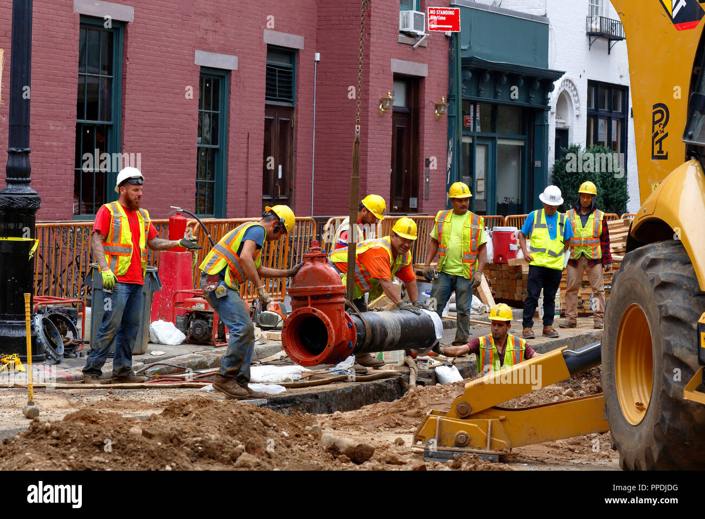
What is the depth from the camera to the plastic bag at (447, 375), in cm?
1064.8
